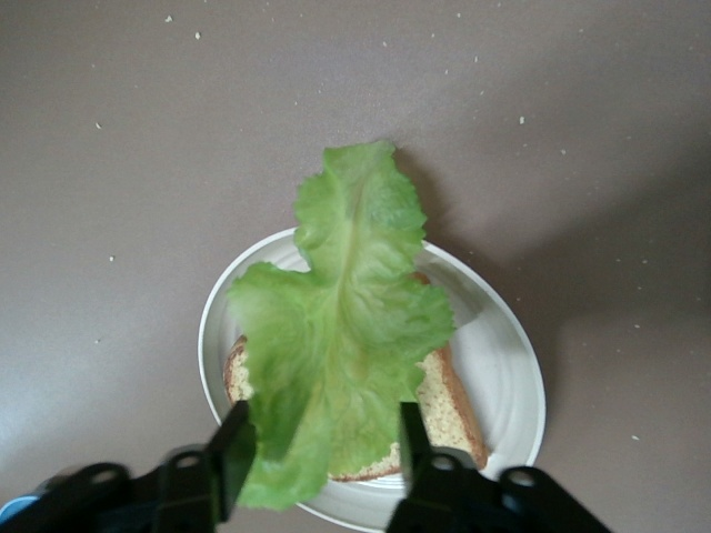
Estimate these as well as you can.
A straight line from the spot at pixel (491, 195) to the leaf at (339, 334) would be 10.7 centimeters long.
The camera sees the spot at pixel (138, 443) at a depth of 35.5 centimeters.
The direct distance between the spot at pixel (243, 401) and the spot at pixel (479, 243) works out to 13.6 centimeters.
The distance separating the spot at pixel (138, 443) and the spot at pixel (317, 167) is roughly 28.5 centimeters.
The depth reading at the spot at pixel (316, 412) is 15.1 centimeters.
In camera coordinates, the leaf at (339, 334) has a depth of 16.0 centimeters.
